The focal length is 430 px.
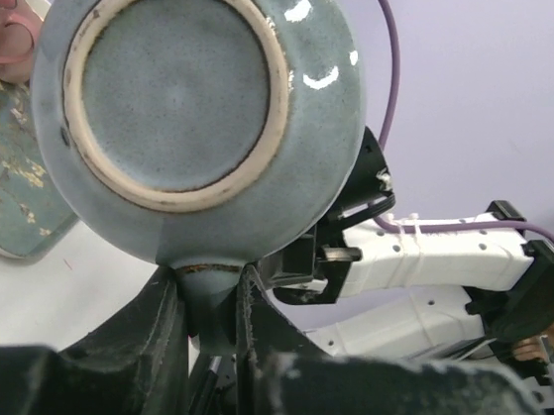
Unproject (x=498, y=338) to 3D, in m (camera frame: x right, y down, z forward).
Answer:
(0.227, 0.136, 0.464)

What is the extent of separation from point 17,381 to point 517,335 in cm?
52.3

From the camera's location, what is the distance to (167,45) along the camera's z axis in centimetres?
10.3

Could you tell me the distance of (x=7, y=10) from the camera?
458 mm

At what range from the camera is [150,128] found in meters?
0.105

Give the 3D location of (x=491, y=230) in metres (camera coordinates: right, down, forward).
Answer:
(0.201, 0.022, 0.430)

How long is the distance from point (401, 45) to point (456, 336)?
485 mm

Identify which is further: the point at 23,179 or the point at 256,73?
the point at 23,179

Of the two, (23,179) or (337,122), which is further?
(23,179)

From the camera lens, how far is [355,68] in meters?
0.113

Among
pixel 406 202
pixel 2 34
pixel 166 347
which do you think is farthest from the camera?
pixel 406 202

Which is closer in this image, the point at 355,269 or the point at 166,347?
the point at 166,347

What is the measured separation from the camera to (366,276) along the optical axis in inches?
15.02

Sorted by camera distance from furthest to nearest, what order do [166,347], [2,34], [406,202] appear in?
[406,202]
[2,34]
[166,347]

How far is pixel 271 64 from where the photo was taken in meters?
0.103

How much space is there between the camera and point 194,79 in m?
0.104

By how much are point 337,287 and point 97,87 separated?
1.000ft

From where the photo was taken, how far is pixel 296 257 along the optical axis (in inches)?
13.39

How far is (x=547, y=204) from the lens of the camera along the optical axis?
831mm

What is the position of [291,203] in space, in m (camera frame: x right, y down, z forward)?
(0.003, -0.001, 0.114)

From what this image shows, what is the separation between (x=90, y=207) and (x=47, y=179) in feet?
1.597

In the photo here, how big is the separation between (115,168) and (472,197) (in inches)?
32.46

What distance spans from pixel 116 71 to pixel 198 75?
0.020 metres
